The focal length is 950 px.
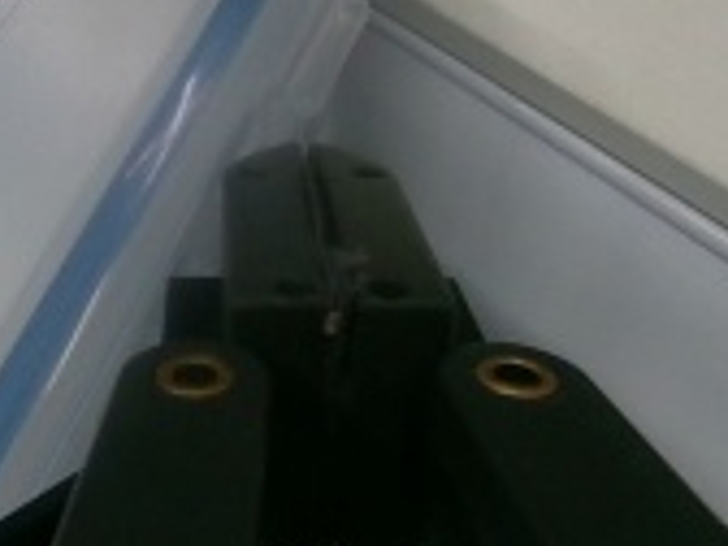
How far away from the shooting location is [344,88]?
0.177 metres

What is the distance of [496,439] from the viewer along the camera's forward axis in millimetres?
69

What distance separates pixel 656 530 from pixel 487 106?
0.401 ft

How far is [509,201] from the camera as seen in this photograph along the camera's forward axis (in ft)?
0.549

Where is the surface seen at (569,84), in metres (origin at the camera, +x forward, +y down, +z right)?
(0.163, -0.032, 0.034)

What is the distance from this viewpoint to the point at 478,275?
0.529ft

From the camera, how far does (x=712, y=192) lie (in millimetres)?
157

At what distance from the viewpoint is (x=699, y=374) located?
15.6 centimetres

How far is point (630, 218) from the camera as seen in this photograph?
0.545ft

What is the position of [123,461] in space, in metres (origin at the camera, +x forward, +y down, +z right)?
(0.062, 0.012, -0.016)

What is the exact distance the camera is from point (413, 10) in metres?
0.172

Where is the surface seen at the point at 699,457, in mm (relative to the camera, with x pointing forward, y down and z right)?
(151, 26, 48)

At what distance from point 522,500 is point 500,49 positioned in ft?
0.382

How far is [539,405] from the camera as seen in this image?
0.240 ft
